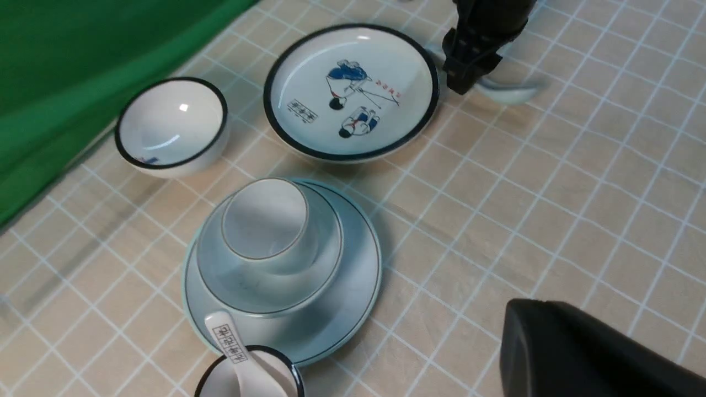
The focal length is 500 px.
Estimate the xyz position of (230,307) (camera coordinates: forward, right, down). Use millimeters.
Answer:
(413, -103, 85)

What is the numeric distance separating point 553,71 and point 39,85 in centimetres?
53.7

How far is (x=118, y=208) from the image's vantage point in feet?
1.692

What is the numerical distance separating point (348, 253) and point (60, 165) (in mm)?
336

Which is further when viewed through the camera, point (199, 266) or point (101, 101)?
point (101, 101)

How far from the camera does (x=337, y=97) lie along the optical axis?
556 mm

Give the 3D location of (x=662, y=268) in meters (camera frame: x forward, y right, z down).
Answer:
(0.435, 0.267, 0.055)

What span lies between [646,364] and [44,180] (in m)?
0.591

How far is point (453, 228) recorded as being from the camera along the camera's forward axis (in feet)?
1.548

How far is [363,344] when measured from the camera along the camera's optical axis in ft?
1.395

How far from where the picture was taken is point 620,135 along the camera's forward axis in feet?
1.658

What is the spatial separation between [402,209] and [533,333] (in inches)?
15.35

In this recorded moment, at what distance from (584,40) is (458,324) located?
0.370 metres

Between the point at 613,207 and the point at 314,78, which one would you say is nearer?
the point at 613,207

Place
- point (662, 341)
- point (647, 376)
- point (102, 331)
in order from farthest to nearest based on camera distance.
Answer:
point (102, 331) > point (662, 341) > point (647, 376)

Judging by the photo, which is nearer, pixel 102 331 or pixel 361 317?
pixel 361 317

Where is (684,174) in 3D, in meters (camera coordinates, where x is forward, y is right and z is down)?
(0.478, 0.315, -0.029)

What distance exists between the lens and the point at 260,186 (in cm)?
41.1

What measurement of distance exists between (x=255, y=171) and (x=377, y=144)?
0.432 feet

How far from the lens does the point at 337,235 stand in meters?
0.426

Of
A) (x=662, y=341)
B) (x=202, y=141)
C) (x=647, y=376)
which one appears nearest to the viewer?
(x=647, y=376)

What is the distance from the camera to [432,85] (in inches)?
20.85

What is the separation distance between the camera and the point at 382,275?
45.4 cm
